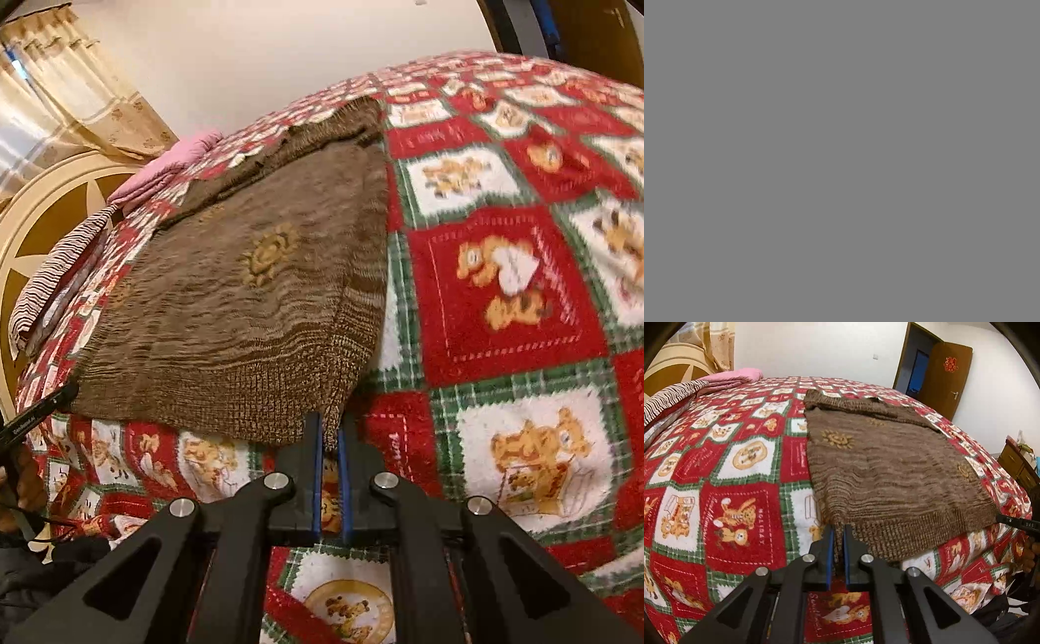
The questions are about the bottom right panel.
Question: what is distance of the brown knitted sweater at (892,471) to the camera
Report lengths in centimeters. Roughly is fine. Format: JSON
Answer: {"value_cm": 19}

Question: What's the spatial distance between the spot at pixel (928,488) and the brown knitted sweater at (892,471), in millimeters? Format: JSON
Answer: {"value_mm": 60}

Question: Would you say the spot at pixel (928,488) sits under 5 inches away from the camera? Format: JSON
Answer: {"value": false}

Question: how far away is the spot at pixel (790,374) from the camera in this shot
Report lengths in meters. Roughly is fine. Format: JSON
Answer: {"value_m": 1.57}

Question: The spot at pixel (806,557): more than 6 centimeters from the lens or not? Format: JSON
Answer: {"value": true}

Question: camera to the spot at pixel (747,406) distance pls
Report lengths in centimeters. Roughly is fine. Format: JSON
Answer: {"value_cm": 34}

